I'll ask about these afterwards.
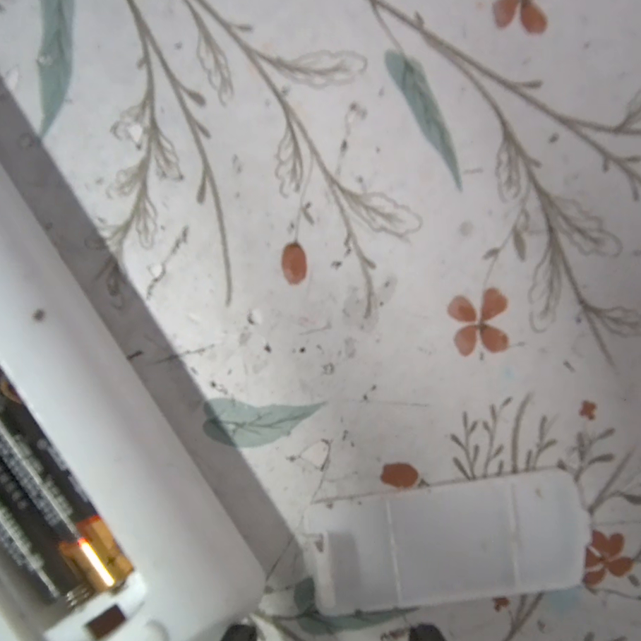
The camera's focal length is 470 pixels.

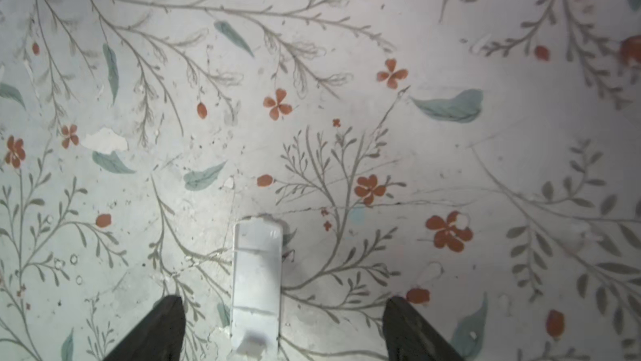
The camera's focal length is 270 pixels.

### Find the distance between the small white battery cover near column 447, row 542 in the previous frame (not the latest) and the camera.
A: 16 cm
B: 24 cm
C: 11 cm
C

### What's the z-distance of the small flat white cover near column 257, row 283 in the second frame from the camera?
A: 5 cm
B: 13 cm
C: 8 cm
B

